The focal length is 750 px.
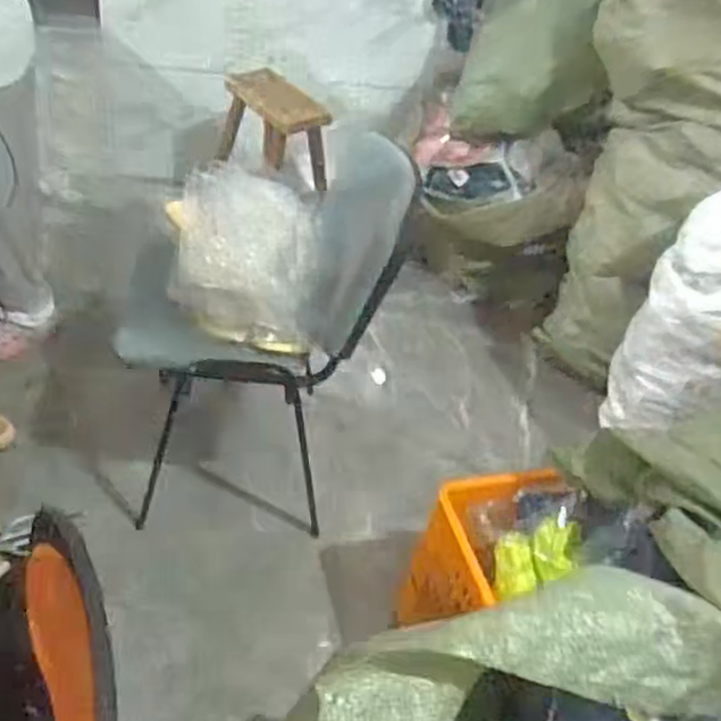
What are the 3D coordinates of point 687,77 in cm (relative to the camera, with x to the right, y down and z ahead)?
(60.8, -51.8, 162.4)

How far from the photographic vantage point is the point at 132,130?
7.438 ft

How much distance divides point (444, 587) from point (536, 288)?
102.6cm

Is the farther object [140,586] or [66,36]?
[66,36]

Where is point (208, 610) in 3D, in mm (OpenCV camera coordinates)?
(-304, 497, 1421)

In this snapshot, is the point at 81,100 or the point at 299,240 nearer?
the point at 299,240

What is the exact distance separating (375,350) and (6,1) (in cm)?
111.5

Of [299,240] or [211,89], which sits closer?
[299,240]

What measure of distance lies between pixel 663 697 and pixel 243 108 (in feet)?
6.012

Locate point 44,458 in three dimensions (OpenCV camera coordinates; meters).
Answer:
(-0.682, 0.210, 1.549)

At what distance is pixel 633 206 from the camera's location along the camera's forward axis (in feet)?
5.694

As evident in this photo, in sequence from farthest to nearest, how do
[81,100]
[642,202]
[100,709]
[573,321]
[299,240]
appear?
[81,100]
[573,321]
[642,202]
[299,240]
[100,709]

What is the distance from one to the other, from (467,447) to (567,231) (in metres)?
0.590

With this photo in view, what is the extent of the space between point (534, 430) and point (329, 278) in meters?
0.734

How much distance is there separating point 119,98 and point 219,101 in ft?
0.925

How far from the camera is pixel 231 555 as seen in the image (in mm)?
1480

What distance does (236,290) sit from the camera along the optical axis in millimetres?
1277

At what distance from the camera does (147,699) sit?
1.274 m

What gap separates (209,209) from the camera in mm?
1378

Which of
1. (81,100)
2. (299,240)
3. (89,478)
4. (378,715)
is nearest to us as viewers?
(378,715)

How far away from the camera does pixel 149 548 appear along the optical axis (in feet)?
4.689

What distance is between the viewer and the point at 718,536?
0.990 metres

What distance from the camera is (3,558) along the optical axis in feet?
3.769
